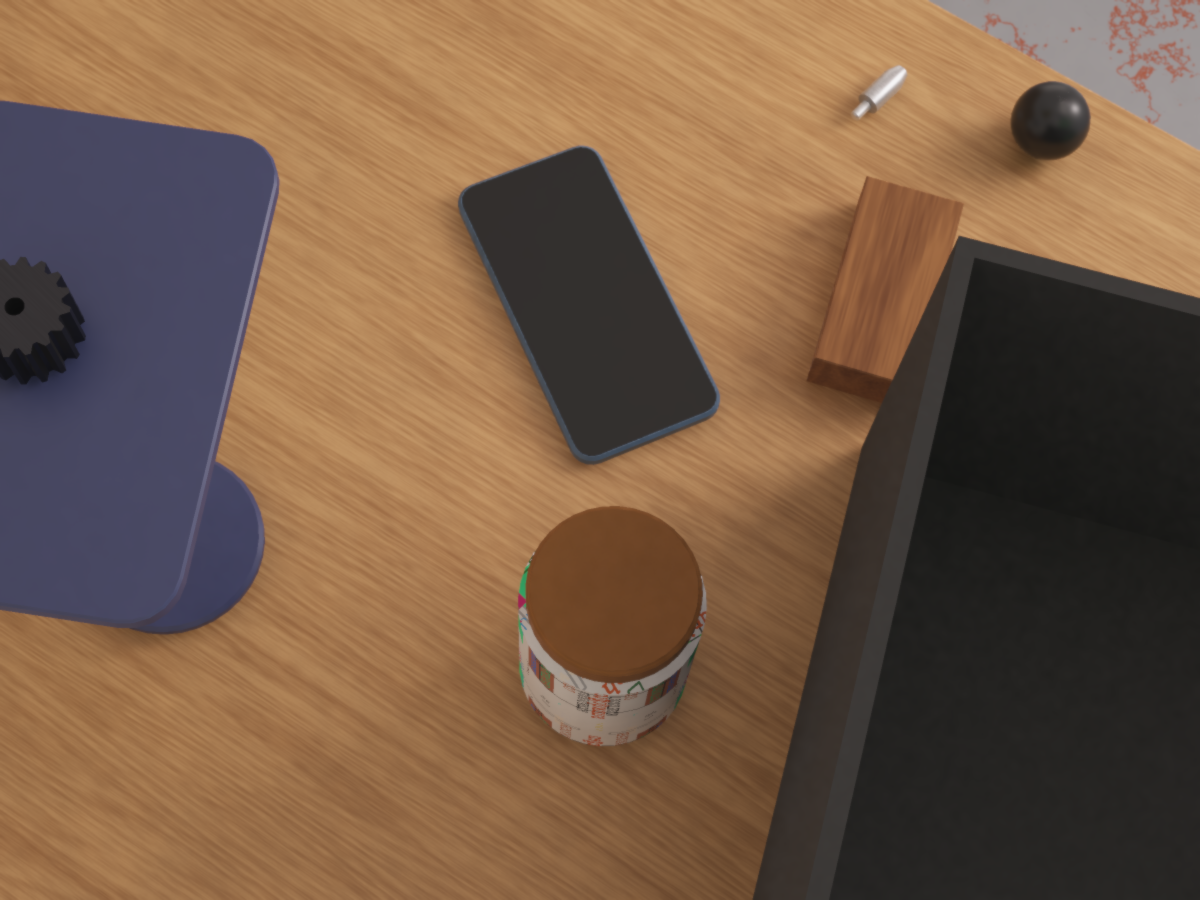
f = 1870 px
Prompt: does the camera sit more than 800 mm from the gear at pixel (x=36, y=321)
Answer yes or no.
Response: No

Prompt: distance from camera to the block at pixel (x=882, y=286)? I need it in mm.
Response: 903 mm

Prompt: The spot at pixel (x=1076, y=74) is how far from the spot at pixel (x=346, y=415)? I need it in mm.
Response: 1406 mm

